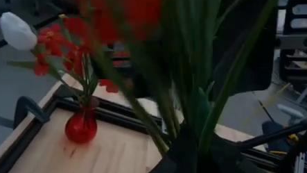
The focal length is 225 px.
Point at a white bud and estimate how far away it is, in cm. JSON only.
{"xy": [19, 31], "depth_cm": 27.3}
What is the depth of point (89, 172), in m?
0.459
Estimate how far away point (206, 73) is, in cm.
10.3
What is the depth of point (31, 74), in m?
2.063
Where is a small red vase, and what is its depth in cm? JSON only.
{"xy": [82, 124], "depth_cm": 49.6}
